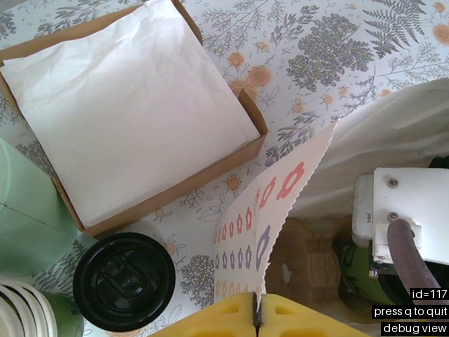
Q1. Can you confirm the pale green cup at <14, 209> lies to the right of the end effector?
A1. No.

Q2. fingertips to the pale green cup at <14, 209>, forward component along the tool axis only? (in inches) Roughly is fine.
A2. 5 inches.

